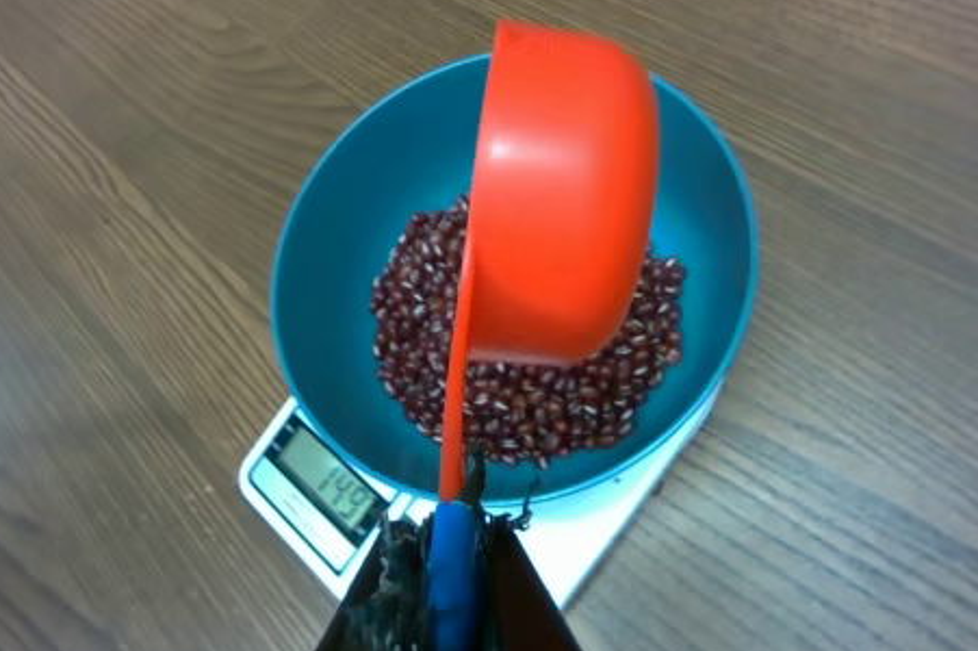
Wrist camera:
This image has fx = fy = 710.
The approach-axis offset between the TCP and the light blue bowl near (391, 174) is 220mm.
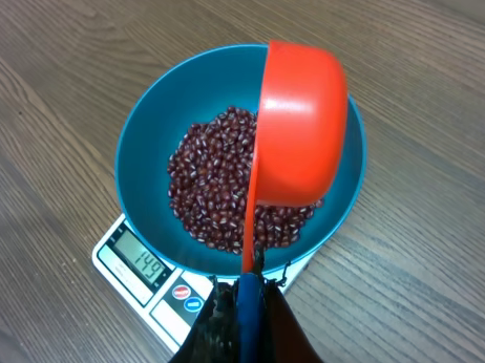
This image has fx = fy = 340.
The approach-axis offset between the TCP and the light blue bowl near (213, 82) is 210mm.
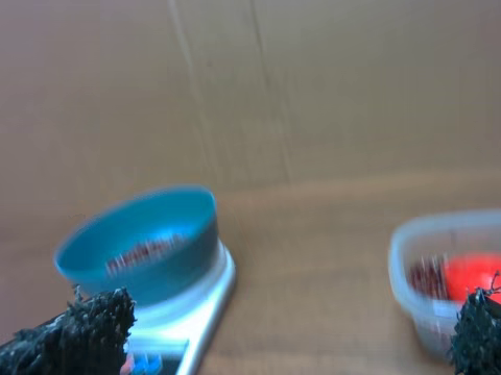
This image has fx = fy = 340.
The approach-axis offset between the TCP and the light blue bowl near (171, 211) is 315mm.
